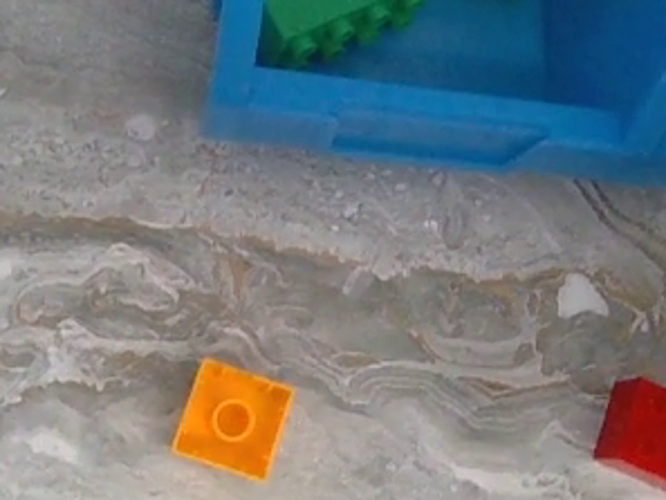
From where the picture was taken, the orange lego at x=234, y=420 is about 28.6cm away.
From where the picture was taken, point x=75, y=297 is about 30.2cm away.
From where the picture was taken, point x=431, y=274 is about 33.3cm away.
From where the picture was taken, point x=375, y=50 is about 34.5cm away.
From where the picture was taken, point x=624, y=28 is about 30.3cm away.
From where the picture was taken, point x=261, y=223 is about 32.3cm away.
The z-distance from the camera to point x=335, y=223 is 32.9cm.
